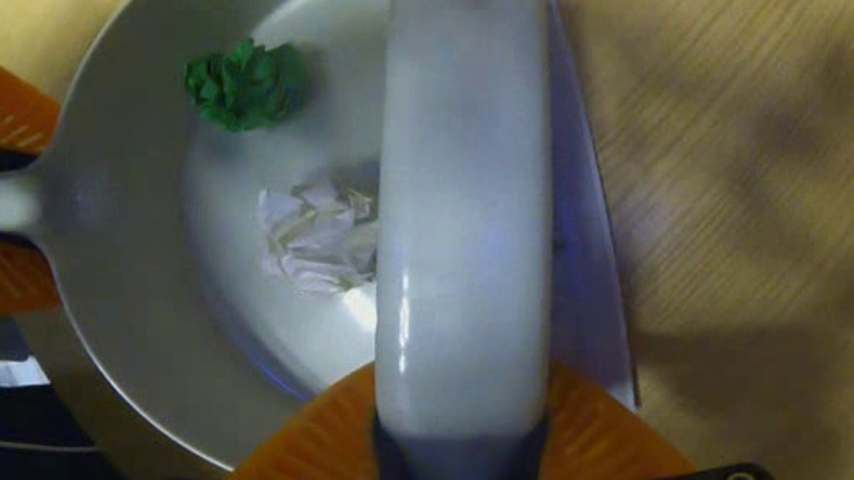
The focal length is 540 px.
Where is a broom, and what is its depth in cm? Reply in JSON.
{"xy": [462, 179], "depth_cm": 10.3}
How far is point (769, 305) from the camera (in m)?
0.148
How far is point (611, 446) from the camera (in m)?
0.087
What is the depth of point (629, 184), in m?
0.171
